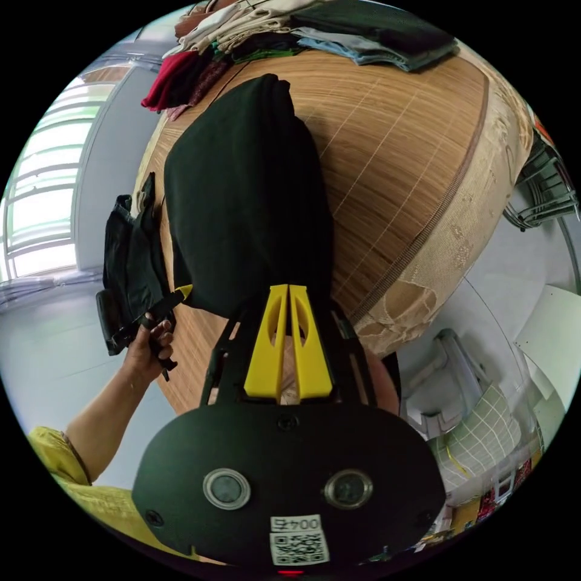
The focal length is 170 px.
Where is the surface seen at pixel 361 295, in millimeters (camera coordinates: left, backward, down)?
(-83, -184, 0)

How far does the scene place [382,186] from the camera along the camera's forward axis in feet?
0.470

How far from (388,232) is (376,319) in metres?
0.099

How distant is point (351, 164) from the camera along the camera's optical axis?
15.5 centimetres

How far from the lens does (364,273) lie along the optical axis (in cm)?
17.6

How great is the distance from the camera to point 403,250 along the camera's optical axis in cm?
14.7

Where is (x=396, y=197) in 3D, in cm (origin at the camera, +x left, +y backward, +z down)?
(-11.4, -13.8, -10.4)

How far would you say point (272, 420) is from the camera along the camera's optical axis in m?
0.045

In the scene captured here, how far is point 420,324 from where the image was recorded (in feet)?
0.541

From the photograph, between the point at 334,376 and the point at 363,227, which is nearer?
the point at 334,376

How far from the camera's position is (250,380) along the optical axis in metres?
0.063

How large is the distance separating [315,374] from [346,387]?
0.014m

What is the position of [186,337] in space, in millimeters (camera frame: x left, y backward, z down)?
(318, -453, 128)

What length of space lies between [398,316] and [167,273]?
2.096ft

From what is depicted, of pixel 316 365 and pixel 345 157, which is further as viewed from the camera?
pixel 345 157

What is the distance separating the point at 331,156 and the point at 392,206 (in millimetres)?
100

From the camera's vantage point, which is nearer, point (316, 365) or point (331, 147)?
point (316, 365)

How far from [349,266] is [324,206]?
7.4 centimetres

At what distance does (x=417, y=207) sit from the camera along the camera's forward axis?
129 millimetres

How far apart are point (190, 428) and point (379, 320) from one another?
0.646ft

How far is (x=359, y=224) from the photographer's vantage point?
0.168m
